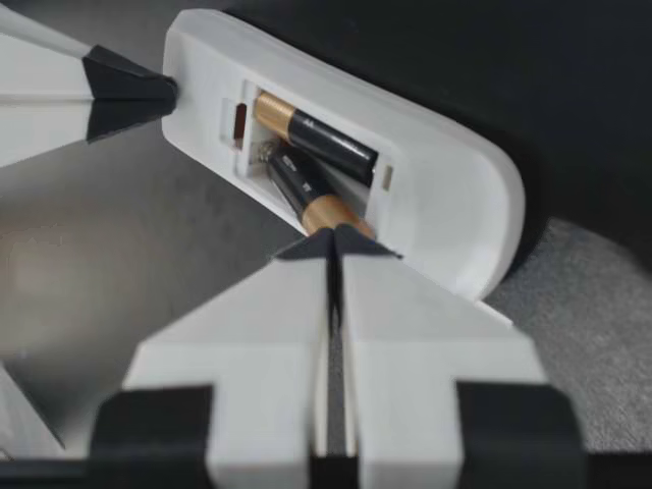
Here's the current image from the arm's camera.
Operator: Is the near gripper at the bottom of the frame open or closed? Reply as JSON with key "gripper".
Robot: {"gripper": "closed"}
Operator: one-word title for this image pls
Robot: Batteries
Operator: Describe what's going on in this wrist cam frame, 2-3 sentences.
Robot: A white handheld device, likely a remote, lies with its battery compartment open and two black and copper batteries in view. One battery lies in its slot, while the other is tilted with its copper end at the tips of the gripper in the foreground. Another white gripper-like tool with black tips touches the device from the left, and the surroundings are dark and gray.
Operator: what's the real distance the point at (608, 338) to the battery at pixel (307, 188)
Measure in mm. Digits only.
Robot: 87
